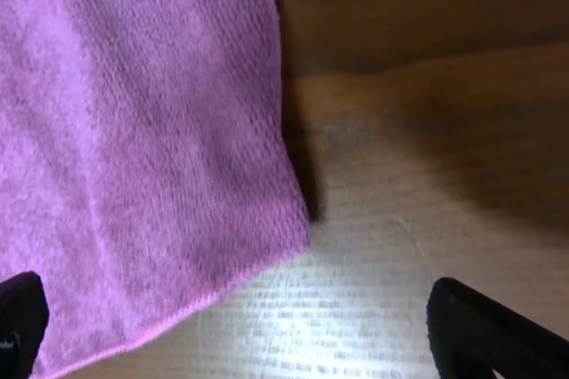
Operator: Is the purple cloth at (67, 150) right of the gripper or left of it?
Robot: Left.
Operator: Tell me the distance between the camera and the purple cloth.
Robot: About 7.4 inches.
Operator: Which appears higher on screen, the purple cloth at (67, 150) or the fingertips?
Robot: The purple cloth at (67, 150).
